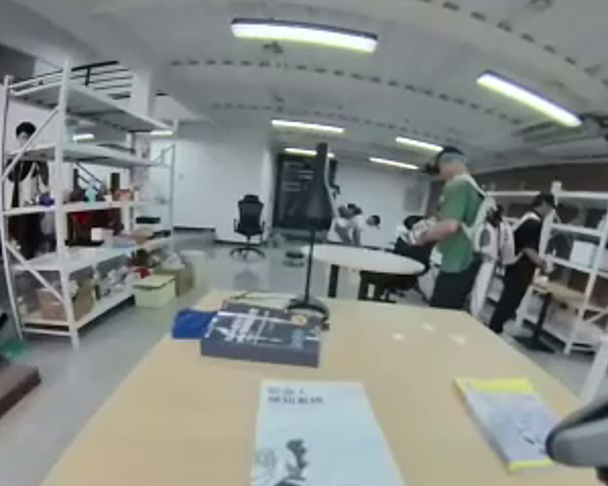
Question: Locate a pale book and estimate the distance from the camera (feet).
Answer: (320, 438), 1.2 feet

